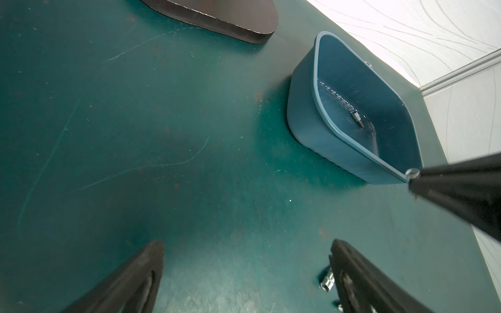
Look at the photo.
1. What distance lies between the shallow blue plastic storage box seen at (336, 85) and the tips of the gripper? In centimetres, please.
30.7
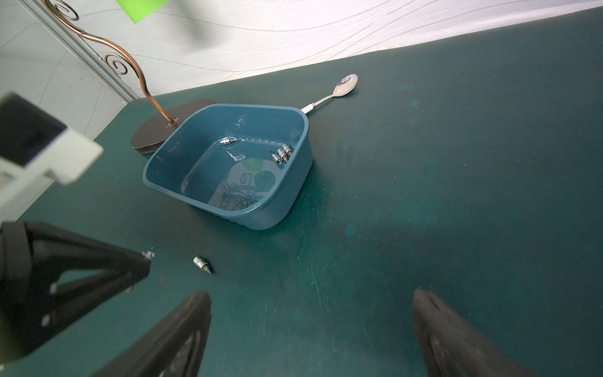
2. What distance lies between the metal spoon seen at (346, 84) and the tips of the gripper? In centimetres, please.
38.5
